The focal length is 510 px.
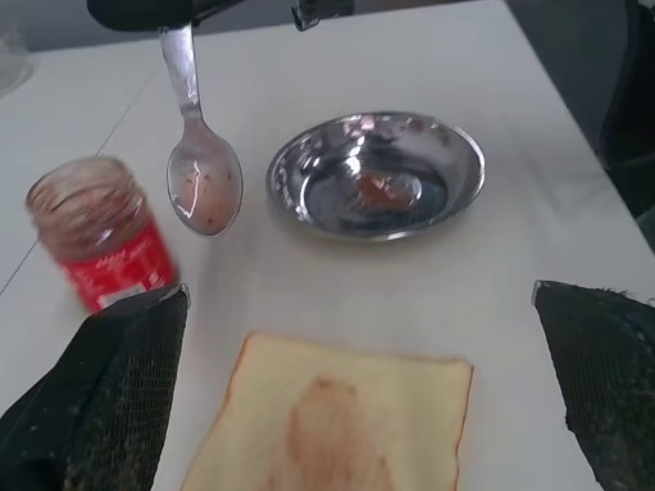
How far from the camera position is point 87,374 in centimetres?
6.3

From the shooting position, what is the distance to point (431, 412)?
8.54 inches

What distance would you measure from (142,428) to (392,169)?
0.305m

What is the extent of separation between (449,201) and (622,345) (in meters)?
0.253

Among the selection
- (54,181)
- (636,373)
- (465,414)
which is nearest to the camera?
(636,373)

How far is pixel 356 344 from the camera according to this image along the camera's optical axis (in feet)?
0.844

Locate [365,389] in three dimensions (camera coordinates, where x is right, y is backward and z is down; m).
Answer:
(0.017, -0.226, 0.065)

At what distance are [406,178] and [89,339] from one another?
30.0 cm

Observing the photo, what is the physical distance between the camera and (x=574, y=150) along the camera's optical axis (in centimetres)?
36.2

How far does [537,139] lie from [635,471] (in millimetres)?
344

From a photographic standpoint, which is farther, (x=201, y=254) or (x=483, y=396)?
(x=201, y=254)

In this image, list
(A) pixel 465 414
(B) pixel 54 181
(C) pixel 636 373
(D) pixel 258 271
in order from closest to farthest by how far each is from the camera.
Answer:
(C) pixel 636 373, (A) pixel 465 414, (B) pixel 54 181, (D) pixel 258 271

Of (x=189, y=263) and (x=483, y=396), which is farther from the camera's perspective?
(x=189, y=263)

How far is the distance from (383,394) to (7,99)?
1.884 feet

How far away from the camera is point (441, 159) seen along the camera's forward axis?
34.6 centimetres

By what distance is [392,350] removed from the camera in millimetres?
252

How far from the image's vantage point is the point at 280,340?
0.825 ft

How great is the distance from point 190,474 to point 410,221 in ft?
0.635

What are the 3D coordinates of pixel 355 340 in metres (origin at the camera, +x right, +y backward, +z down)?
(0.014, -0.259, 0.049)

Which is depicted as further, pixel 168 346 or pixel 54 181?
pixel 54 181

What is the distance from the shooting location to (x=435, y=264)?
0.963ft

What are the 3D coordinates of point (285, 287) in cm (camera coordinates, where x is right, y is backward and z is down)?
(-2.5, -29.3, 2.5)

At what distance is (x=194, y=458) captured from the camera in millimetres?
222
